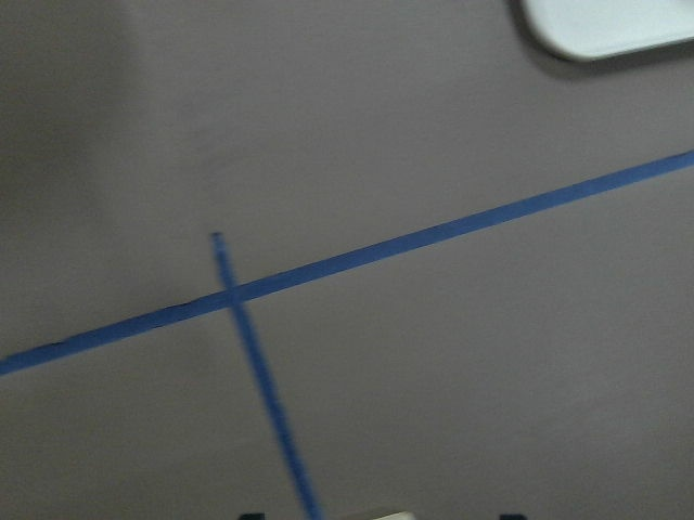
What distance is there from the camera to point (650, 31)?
0.33 metres

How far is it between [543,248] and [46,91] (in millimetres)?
310

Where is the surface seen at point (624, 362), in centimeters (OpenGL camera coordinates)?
(17.6, -6.3, -32.0)

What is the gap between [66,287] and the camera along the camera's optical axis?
285mm

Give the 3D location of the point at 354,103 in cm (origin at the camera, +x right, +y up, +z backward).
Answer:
(0.4, 9.7, -30.7)

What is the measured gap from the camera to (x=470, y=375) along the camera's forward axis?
308 millimetres

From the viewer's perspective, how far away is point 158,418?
0.941 ft

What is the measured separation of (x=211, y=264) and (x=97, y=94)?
118mm

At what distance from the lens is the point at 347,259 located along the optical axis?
11.91 inches

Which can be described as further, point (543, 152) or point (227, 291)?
point (543, 152)

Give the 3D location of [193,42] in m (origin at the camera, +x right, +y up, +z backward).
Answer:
(-0.091, 0.130, -0.298)

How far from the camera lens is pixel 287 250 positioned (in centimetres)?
29.8

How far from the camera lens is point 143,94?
29.3 cm

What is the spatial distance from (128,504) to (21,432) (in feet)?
0.23

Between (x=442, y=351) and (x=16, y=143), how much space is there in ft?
0.90

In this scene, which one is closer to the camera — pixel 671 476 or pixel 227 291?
pixel 227 291

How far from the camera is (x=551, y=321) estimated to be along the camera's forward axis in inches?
12.45

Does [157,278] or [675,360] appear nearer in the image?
[157,278]

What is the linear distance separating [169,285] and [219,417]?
0.267ft

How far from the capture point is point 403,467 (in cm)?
30.0

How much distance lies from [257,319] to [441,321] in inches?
4.37
